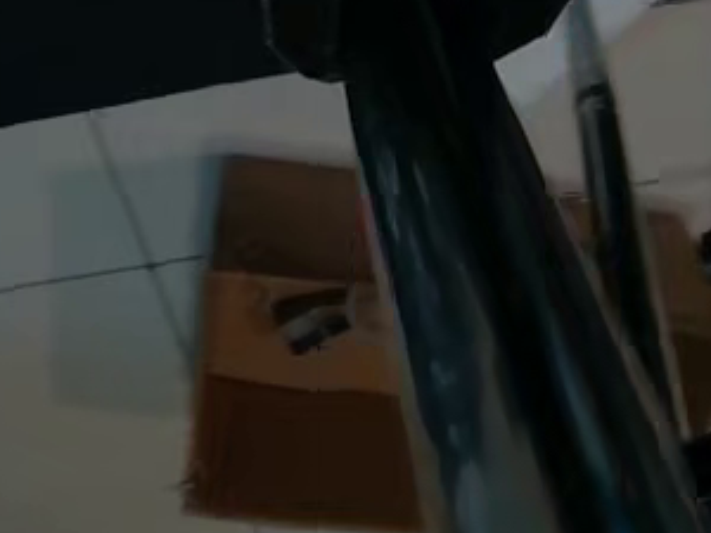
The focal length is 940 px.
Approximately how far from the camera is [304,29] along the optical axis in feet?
0.280

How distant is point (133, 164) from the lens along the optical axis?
77.6 cm

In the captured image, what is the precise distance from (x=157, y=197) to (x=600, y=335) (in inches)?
29.44

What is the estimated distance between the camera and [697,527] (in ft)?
0.245

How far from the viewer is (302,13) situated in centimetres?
8.2

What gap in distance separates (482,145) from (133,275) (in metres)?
0.797

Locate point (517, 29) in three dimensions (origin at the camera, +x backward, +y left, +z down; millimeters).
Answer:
(-106, -18, -27)

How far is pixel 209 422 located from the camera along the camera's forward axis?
861mm

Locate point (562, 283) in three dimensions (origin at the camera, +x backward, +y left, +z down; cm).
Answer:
(-7.9, -1.7, 0.1)

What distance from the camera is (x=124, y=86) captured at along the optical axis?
0.722 m

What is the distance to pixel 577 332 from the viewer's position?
7.7cm

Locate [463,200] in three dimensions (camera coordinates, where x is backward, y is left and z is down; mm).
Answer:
(-80, -9, -6)

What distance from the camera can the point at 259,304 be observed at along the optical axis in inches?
34.01

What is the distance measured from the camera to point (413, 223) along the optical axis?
81 mm

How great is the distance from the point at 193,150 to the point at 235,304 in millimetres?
160
